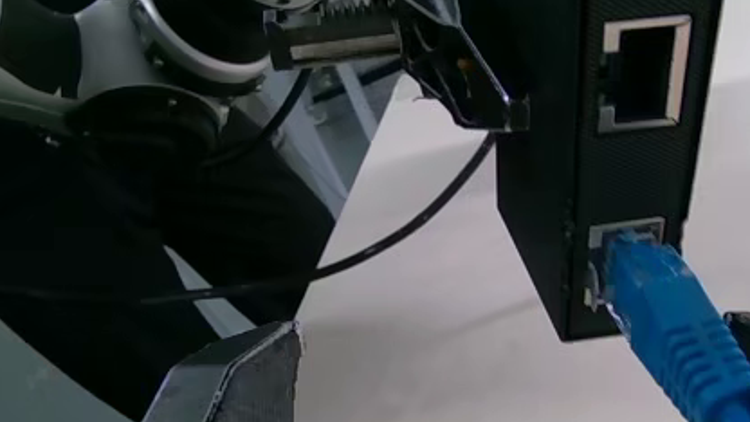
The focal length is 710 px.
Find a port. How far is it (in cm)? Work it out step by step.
Location: (644, 51)
Opposite edges: (642, 129), (647, 19)
Apparent span = √((647 - 642)² + (129 - 19)²) = 110 px
Actual span ≈ 1.6 cm
Depth = focal length · actual span / apparent span = 710 · 1.6 / 110 = 10.3 cm
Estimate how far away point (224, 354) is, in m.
0.082
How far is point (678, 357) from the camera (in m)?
0.093
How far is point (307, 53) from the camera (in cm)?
16.9
